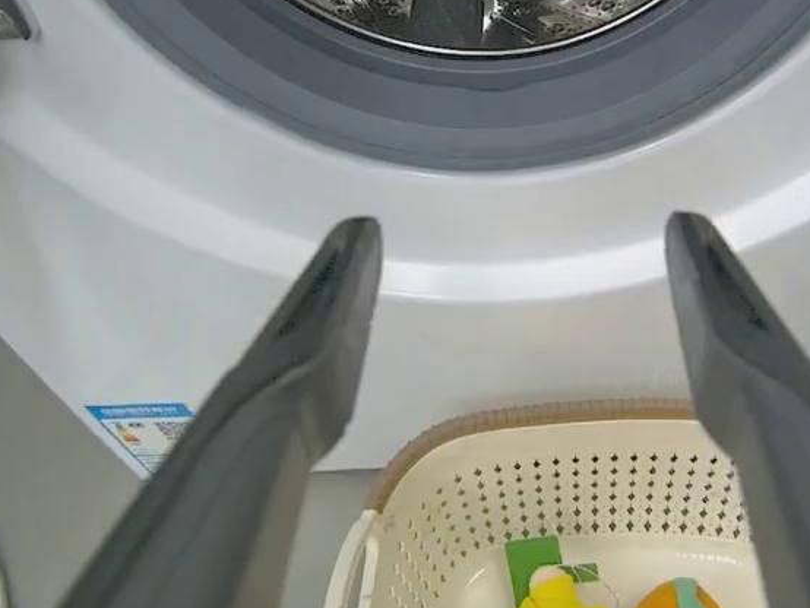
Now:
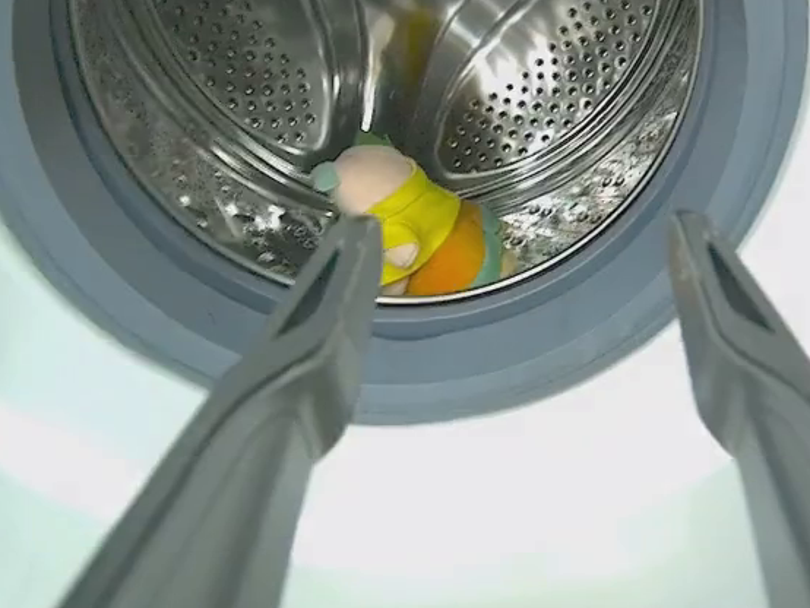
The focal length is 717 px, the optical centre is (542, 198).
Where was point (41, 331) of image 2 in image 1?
[125, 74]
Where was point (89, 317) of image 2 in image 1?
[168, 58]
